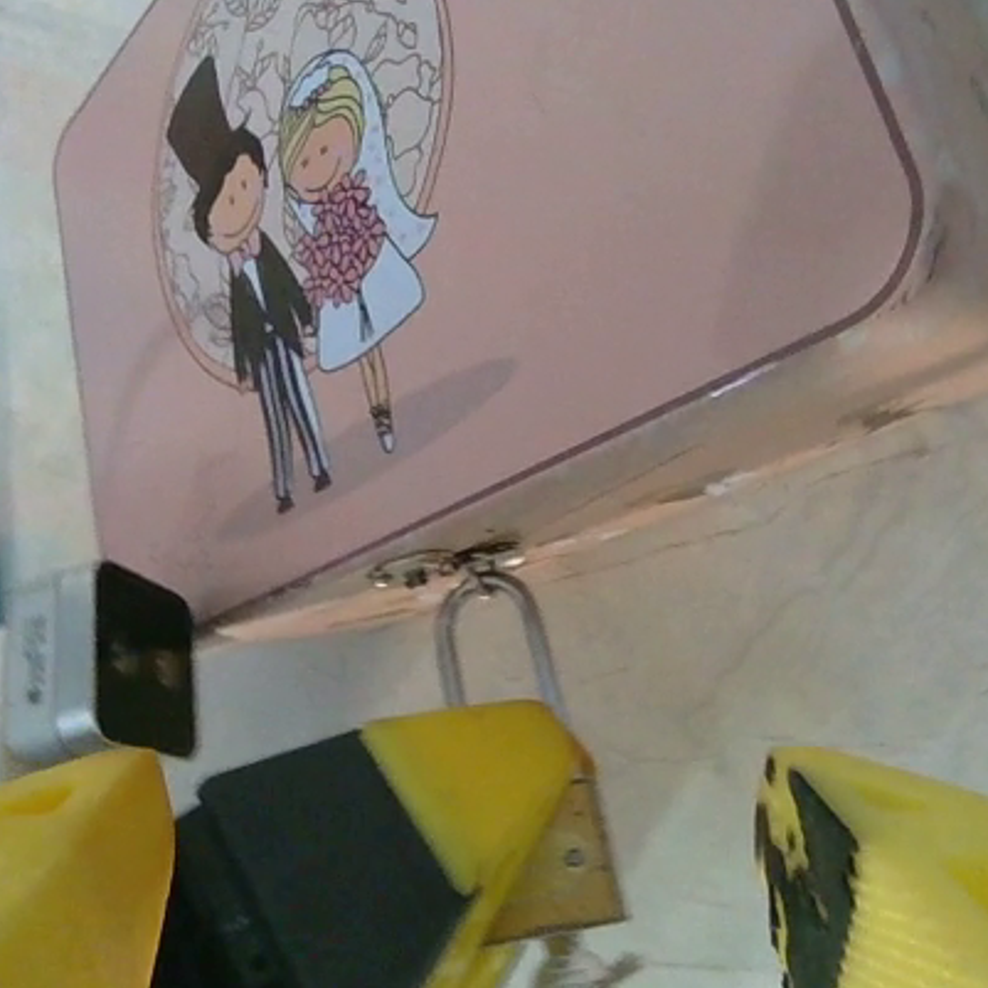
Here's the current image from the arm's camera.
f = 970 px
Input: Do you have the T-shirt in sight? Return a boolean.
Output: false
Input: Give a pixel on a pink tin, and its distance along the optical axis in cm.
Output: column 604, row 208, 15.8 centimeters
